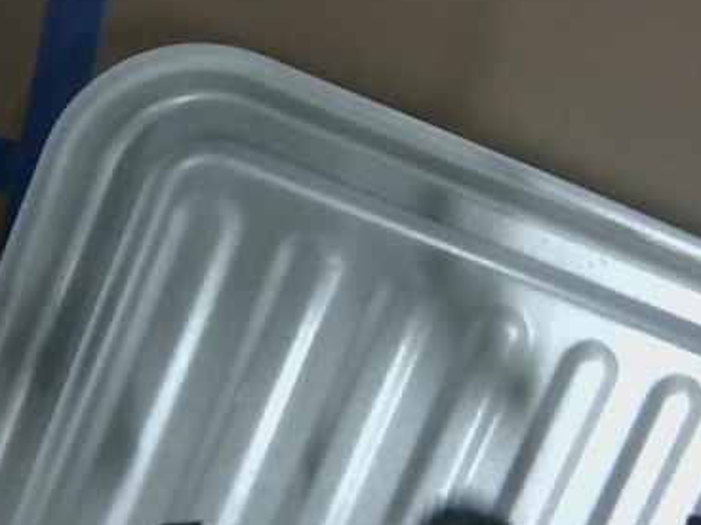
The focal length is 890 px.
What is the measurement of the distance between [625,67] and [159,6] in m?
0.09

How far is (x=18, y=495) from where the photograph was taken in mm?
170

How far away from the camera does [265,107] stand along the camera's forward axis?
0.525ft

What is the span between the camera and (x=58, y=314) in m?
0.16

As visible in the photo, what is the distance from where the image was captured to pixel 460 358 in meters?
0.17

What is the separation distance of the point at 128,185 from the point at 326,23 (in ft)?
0.15

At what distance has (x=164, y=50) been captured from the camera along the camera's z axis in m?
0.15

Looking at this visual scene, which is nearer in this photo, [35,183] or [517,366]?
[35,183]

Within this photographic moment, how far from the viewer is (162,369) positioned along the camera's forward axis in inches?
6.66

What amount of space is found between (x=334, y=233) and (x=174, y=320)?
0.112 feet

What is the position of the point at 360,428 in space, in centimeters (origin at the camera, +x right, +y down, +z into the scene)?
(0.2, 3.3, 17.5)

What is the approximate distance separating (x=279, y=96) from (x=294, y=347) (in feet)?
0.16

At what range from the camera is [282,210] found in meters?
0.17

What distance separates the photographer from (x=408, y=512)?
17.9 cm

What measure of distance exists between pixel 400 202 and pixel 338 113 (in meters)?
0.02

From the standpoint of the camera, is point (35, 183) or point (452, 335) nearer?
point (35, 183)

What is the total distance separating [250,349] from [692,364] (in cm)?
8.9

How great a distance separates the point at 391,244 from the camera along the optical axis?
16.9cm

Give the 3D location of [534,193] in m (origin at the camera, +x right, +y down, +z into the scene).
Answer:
(0.035, -0.013, 0.166)

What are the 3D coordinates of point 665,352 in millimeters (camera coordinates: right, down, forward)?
(64, 18, 178)
